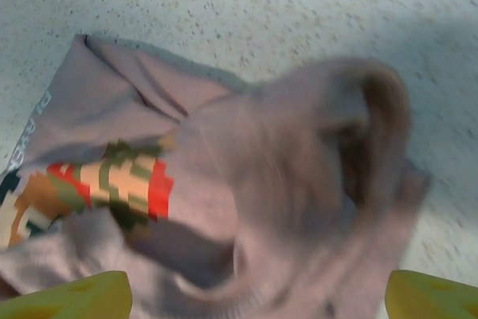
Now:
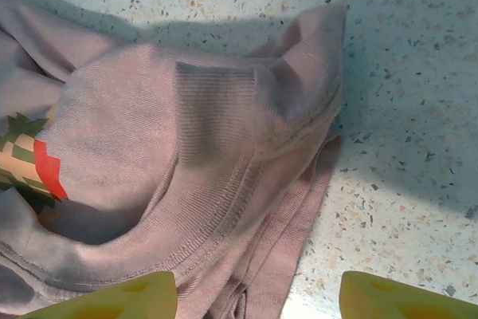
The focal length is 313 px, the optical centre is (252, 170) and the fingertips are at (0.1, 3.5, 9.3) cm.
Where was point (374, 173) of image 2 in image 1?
[459, 210]
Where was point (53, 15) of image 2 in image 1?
[168, 64]
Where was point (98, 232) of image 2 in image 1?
[192, 251]
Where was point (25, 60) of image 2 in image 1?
[137, 97]
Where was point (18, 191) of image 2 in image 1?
[111, 211]
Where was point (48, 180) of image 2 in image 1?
[156, 199]
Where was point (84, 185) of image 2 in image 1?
[191, 205]
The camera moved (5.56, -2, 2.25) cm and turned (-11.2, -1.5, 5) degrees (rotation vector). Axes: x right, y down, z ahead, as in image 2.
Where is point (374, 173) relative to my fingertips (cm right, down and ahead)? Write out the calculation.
In image 1: (459, 210)
Lens distortion: small
With the camera's turn undone = (459, 210) rotated by (11.2, 1.5, -5) degrees = (471, 130)
Disparity in x = 471 - 374 = 97 px
Pixels from centre = 471 - 252 = 219 px
Depth = (focal length × move right - pixels from centre × move ahead) / disparity = (313 × 5.56 - 219 × 2.25) / 97 = (1740.28 - 492.75) / 97 = 1247.53 / 97 = 12.9 cm
Right of the camera = (x - centre x) × depth / focal length = (374 - 252) × 12.9 / 313 = 5.0 cm
Down from the camera = (y - centre y) × depth / focal length = (173 - 170) × 12.9 / 313 = 0.1 cm
From the fingertips = (right, down, depth) - fingertips = (5.0, 0.1, 12.9) - (0.1, 3.5, 9.3) = (4.9, -3.4, 3.6) cm
Is that point where the fingertips would close? no
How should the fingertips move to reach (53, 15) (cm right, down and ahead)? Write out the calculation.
In image 1: (168, 64)
Lens distortion: small
With the camera's turn undone = (168, 64) rotated by (11.2, 1.5, -5) degrees = (157, 0)
Disparity in x = 157 - 53 = 104 px
Pixels from centre = 157 - 252 = -95 px
Depth = (focal length × move right - pixels from centre × move ahead) / disparity = (313 × 5.56 - (-95) × 2.25) / 104 = (1740.28 - (-213.75)) / 104 = 1954.03 / 104 = 18.8 cm
Right of the camera ≈ -12.1 cm
Down from the camera ≈ -9.4 cm
From the fingertips = (right, down, depth) - fingertips = (-12.1, -9.4, 18.8) - (0.1, 3.5, 9.3) = (-12.2, -12.9, 9.5) cm
Is that point where the fingertips would close? no
